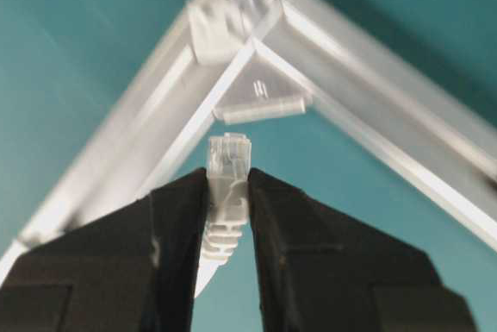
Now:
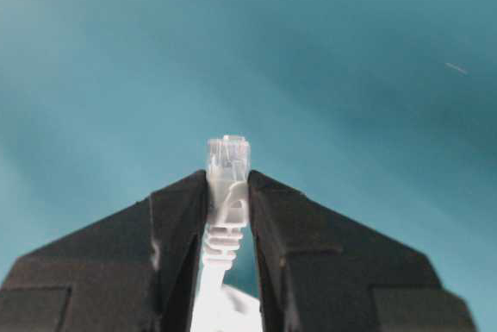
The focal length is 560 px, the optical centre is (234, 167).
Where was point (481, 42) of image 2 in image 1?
out of view
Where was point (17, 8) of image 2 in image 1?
out of view
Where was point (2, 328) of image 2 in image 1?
on the gripper
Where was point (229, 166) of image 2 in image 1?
moved
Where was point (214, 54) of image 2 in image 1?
out of view
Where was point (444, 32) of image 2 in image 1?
out of view
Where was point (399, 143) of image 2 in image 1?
out of view
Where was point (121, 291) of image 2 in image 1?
on the gripper
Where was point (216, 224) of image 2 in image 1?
moved
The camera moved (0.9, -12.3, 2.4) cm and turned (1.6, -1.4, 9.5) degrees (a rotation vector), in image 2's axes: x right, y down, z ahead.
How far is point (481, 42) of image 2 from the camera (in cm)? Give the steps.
In image 1: out of view, so can't triangulate
Depth by eye ~ 21.1 cm
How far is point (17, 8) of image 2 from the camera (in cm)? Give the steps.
In image 1: out of view, so can't triangulate
Depth by eye ~ 23.4 cm
